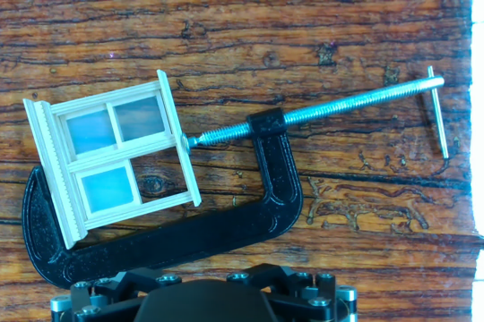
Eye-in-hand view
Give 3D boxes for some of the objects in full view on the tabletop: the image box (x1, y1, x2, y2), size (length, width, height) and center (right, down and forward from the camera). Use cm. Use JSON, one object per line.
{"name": "black C-clamp", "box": [22, 108, 303, 289], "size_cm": [29.1, 13.2, 2.7], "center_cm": [-8.5, 4.5, 42.2]}

